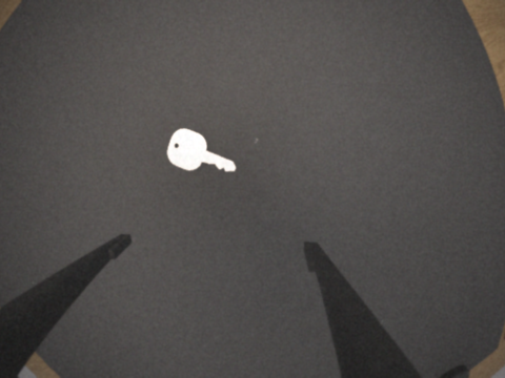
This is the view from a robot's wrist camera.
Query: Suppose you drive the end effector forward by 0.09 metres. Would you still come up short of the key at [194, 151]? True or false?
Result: False
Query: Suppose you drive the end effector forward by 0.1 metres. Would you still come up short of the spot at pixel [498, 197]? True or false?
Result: False
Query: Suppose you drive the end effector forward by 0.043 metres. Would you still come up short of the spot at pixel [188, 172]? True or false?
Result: True
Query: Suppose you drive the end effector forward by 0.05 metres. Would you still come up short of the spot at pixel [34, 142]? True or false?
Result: True
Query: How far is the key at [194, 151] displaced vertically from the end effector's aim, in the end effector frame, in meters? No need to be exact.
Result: Up 0.03 metres
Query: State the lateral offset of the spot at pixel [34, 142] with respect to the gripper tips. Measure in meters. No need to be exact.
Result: Left 0.19 metres
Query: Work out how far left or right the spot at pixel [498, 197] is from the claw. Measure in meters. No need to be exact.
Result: Right 0.26 metres
